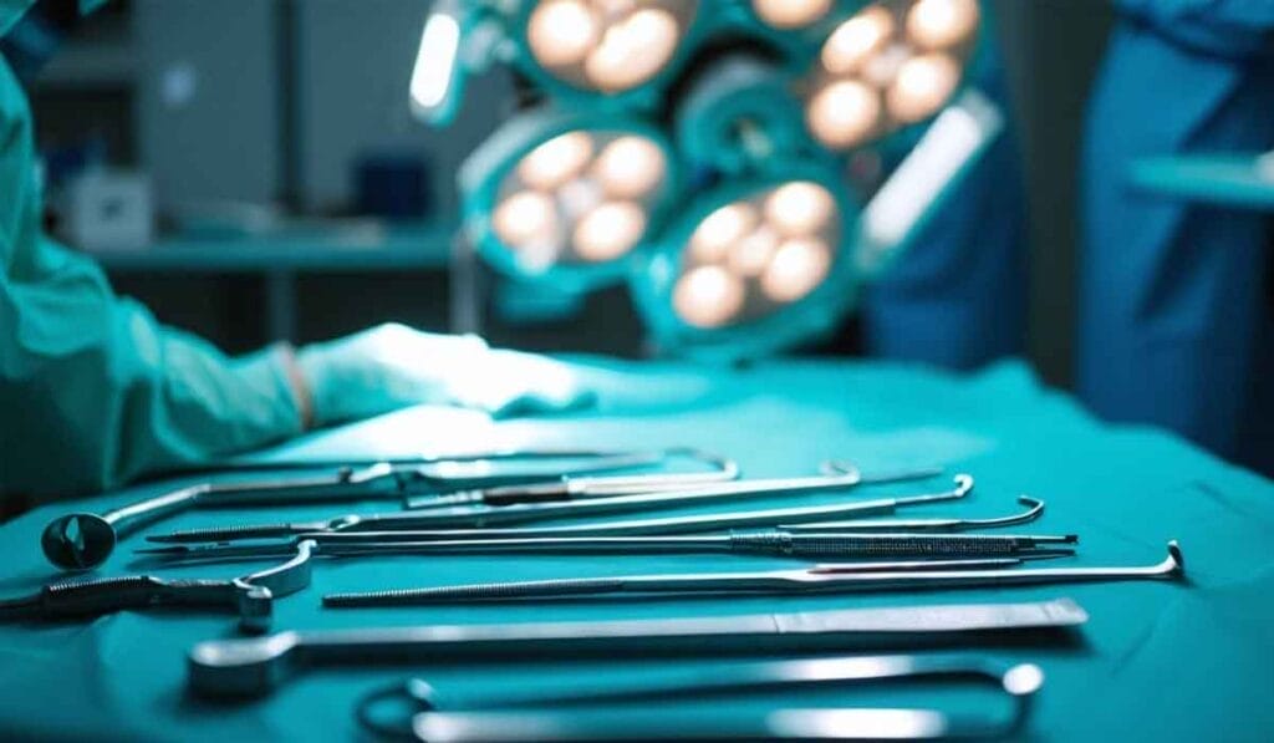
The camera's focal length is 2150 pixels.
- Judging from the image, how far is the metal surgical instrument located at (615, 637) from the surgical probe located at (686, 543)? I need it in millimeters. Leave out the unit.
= 67
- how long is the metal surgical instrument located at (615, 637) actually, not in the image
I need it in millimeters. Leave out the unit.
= 182
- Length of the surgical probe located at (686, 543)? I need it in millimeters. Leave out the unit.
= 213
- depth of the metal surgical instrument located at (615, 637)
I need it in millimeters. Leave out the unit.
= 434
